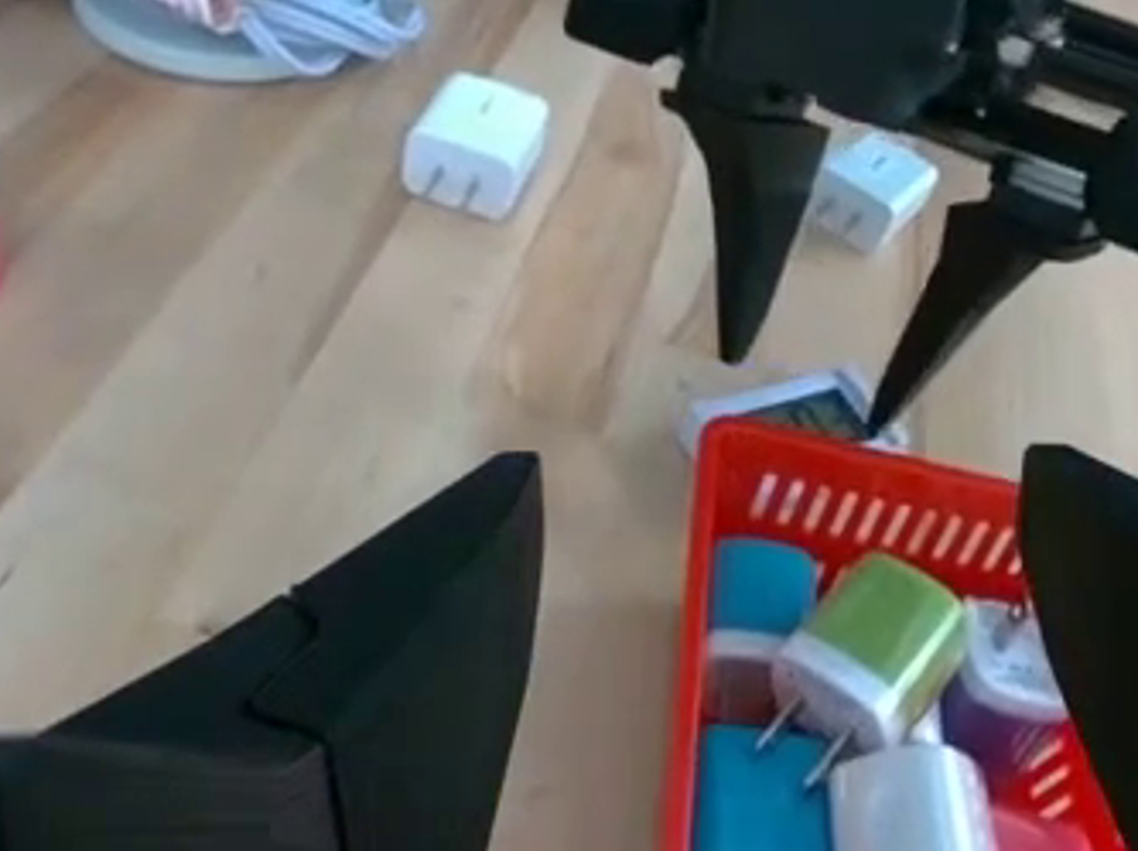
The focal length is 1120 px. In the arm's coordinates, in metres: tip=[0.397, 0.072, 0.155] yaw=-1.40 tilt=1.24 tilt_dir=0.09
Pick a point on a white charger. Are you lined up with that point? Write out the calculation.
White charger: at (476, 141)
Spot straight below the gripper: below the picture
Gap right in the picture: about -0.061 m
Gap up in the picture: about 0.256 m
Picture right, in the arm's axes = (cos(yaw), sin(yaw)) = (cos(-1.40), sin(-1.40)) = (0.170, -0.985)
Picture up, in the arm's axes = (-sin(yaw), cos(yaw)) = (0.985, 0.170)
Move = gap right * picture right + gap up * picture up = -0.061 * (0.170, -0.985) + 0.256 * (0.985, 0.170) = (0.242, 0.104) m
Goal = tip + move = (0.397, 0.072) + (0.242, 0.104) = (0.639, 0.176) m
Length of the move = sqrt(0.242^2 + 0.104^2) = 0.263 m
Lined up (within 0.02 m)? 0.263 >= 0.02, so no
